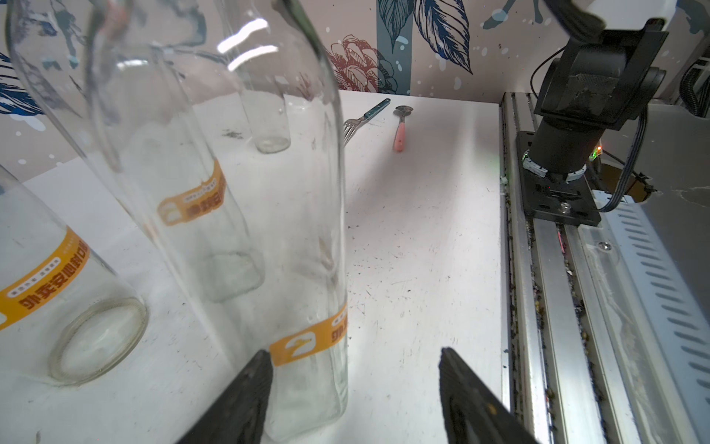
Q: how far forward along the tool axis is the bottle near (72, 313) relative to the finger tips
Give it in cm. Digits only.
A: 6
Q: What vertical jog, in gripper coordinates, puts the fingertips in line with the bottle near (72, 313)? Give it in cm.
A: 4 down
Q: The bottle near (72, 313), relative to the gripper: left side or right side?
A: left
